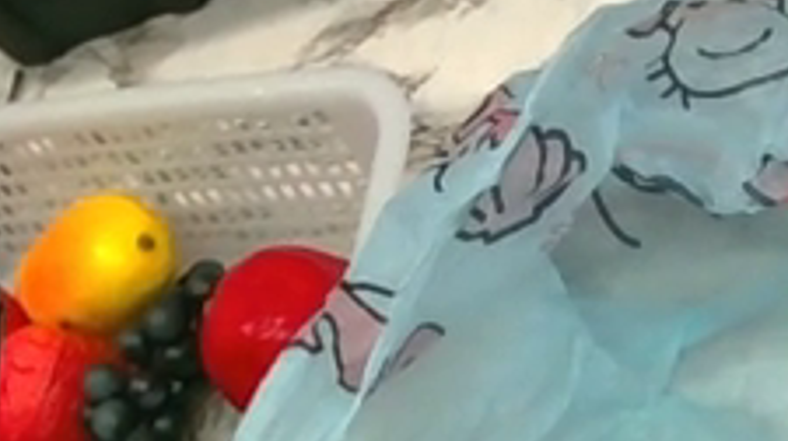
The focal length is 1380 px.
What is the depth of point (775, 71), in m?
0.443
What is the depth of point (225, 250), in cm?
66.4
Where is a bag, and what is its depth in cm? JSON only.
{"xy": [544, 432], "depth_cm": 46.0}
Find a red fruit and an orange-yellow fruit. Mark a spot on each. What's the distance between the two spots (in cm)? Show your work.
Red fruit: pixel (274, 292), depth ≈ 54.8 cm
Orange-yellow fruit: pixel (103, 260), depth ≈ 61.1 cm
Offset across the image ≈ 8.5 cm
Depth offset = 61.1 - 54.8 = 6.3 cm
Straight-line distance = √(offset across the image² + depth offset²) = √(8.5² + 6.3²) = 10.6 cm
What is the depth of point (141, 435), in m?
0.581
